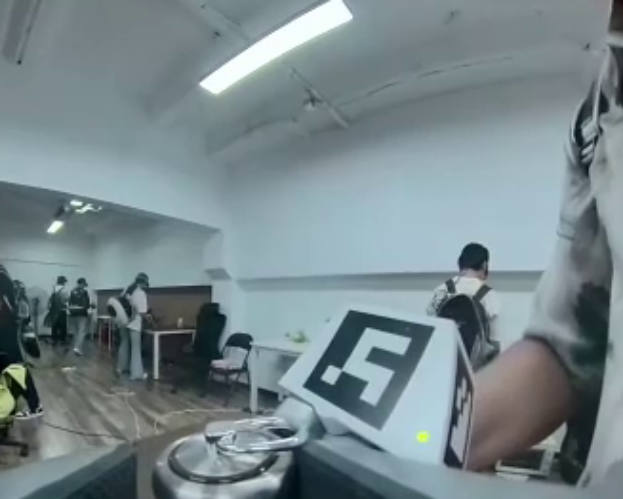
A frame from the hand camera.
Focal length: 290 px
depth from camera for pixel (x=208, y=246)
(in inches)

159.5 inches

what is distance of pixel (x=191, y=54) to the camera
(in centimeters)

250.3 centimeters

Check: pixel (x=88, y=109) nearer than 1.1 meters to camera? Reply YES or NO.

NO

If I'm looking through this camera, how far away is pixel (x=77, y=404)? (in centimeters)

220.3 centimeters

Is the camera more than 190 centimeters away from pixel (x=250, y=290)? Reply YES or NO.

YES

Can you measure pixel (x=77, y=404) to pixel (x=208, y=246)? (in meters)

2.793 meters

